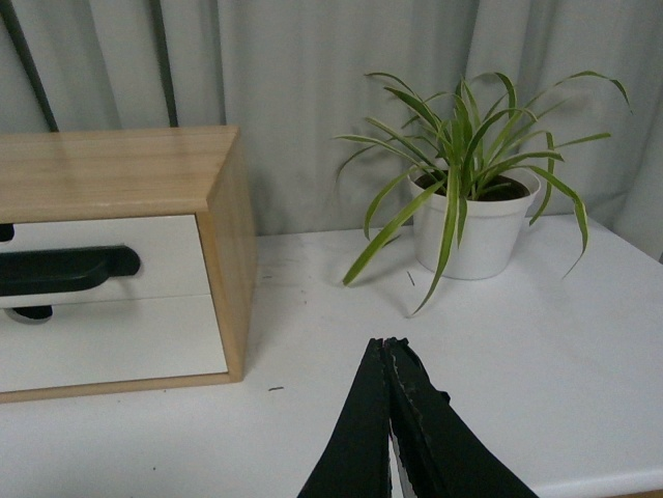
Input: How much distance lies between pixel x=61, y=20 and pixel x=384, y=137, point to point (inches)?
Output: The distance is about 18.1 in.
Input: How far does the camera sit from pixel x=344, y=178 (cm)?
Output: Approximately 68.6 cm.
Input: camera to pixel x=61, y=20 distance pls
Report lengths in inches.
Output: About 20.3 in.
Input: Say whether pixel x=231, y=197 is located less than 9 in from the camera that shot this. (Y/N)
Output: N
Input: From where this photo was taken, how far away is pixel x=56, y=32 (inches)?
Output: 20.5 in from the camera.
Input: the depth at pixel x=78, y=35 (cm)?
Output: Around 52.6 cm.
